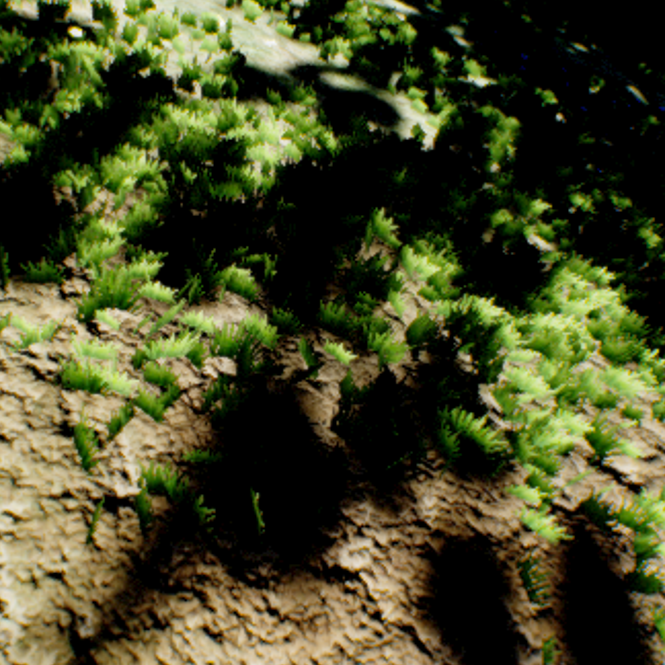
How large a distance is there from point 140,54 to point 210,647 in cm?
220

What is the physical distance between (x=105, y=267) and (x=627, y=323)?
1.81 m

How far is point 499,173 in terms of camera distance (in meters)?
3.11

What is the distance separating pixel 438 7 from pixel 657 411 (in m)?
4.31

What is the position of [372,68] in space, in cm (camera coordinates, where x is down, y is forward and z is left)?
(-137, 335, -20)

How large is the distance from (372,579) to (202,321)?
719 mm

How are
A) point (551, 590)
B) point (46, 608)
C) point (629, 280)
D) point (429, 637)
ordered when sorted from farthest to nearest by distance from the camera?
point (629, 280) → point (551, 590) → point (429, 637) → point (46, 608)

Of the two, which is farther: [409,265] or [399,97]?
[399,97]

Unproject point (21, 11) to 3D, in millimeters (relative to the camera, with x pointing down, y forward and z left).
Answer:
(-1358, 2597, 1313)

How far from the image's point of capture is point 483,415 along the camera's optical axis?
5.81ft

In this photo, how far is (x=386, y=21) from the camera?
4.28 m

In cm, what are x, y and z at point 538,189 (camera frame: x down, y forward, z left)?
(-65, 301, -91)

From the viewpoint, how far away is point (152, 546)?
4.12 ft

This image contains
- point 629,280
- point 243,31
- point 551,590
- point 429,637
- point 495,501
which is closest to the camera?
point 429,637

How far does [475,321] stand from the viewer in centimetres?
206

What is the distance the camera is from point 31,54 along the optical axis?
2.23 meters

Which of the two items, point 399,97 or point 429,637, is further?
point 399,97

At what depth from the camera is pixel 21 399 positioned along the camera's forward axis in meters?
1.36

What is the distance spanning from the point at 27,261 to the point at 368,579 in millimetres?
1125

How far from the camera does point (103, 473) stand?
4.34 ft

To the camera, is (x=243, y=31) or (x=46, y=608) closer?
(x=46, y=608)

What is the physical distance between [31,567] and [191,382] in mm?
555

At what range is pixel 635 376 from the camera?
7.37ft
